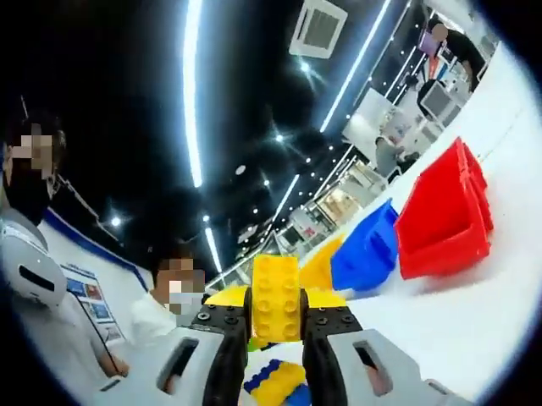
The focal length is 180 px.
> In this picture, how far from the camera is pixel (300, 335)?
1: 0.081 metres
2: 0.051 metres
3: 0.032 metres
1: 0.081 metres
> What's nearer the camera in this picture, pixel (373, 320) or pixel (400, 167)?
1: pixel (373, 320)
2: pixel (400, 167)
1: pixel (373, 320)
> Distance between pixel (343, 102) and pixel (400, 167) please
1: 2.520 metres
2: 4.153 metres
1: 2.520 metres
